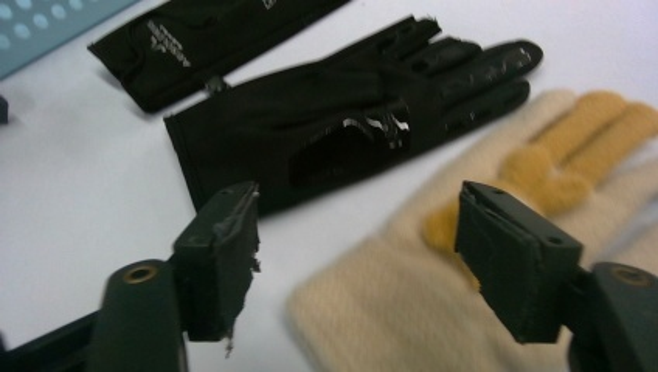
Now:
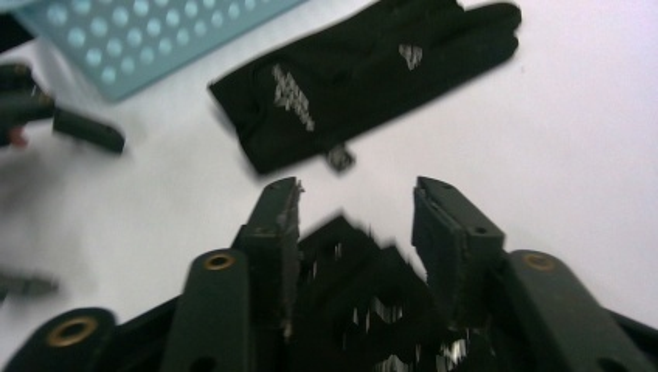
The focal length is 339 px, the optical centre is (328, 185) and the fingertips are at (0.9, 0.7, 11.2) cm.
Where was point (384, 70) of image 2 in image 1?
[245, 12]
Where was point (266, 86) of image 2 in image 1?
[142, 36]
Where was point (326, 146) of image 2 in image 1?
[204, 79]
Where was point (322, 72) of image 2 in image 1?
[191, 19]
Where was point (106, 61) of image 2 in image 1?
out of view
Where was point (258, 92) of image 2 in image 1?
[135, 42]
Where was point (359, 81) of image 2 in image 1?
[225, 23]
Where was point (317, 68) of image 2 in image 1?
[186, 18]
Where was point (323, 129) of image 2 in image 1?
[199, 66]
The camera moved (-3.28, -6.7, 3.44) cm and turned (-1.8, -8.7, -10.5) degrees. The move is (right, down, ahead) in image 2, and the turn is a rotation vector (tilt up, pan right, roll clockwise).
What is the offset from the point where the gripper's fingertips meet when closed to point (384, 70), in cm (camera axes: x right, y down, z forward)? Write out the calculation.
Same point in image 1: (245, 12)
Lens distortion: small
With the camera's turn undone = (245, 12) rotated by (1.8, 8.7, 10.5) degrees = (330, -6)
Disparity in y = -6 − 70 = -76 px
Pixels from centre = -6 − 185 = -191 px
Depth = (focal length × move down − pixels from centre × move ahead) / disparity = (339 × (-6.7) − (-191) × 3.44) / (-76) = (-2271.3 − (-657.04)) / (-76) = -1614.26 / (-76) = 21.2 cm
Right of the camera = (x − centre x) × depth / focal length = (384 − 328) × 21.2 / 339 = 3.5 cm
Down from the camera = (y − centre y) × depth / focal length = (70 − 185) × 21.2 / 339 = -7.2 cm
Offset = (right, down, depth) − fingertips = (3.5, -7.2, 21.2) − (0.9, 0.7, 11.2) = (2.6, -7.9, 10.0) cm
Between the fingers? no
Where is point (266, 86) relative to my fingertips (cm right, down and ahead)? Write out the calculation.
Same point in image 1: (142, 36)
Lens distortion: small
With the camera's turn undone = (142, 36) rotated by (1.8, 8.7, 10.5) degrees = (231, 7)
Disparity in y = 7 − 86 = -79 px
Pixels from centre = 7 − 185 = -178 px
Depth = (focal length × move down − pixels from centre × move ahead) / disparity = (339 × (-6.7) − (-178) × 3.44) / (-79) = (-2271.3 − (-612.32)) / (-79) = -1658.98 / (-79) = 21.0 cm
Right of the camera = (x − centre x) × depth / focal length = (266 − 328) × 21.0 / 339 = -3.8 cm
Down from the camera = (y − centre y) × depth / focal length = (86 − 185) × 21.0 / 339 = -6.1 cm
Offset = (right, down, depth) − fingertips = (-3.8, -6.1, 21.0) − (0.9, 0.7, 11.2) = (-4.7, -6.8, 9.8) cm
Between the fingers? no
